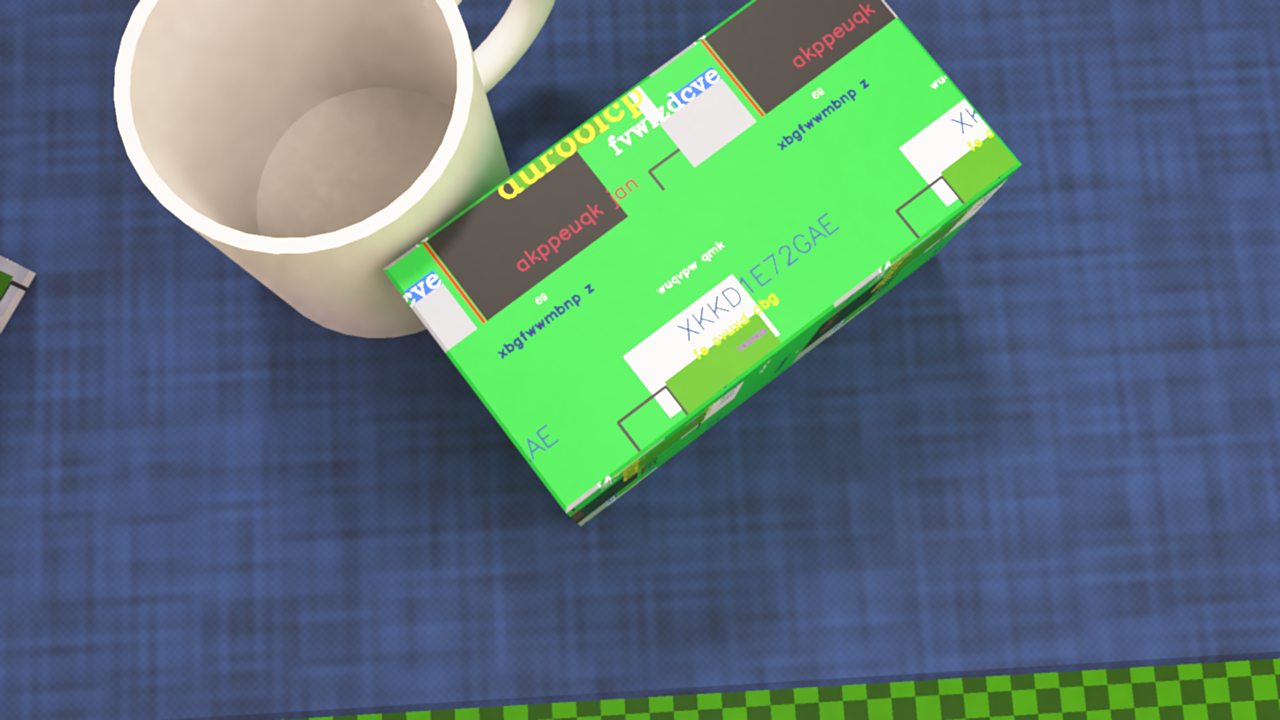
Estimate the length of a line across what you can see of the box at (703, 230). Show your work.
Physical size ≈ 11.9 cm
Endpoints: (481, 398), (931, 58)
Size in the image = √((931 - 481)² + (398 - 58)²) = 564 px
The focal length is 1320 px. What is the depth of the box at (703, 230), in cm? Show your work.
Depth = focal length · physical size / size in the image = 1320 · 11.9 / 564 = 27.9 cm
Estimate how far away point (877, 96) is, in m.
0.279
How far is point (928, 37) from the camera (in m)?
0.366
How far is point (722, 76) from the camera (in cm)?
27.9
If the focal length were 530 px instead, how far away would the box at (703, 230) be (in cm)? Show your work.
Depth = focal length · physical size / size in the image = 530 · 11.9 / 564 = 11.2 cm
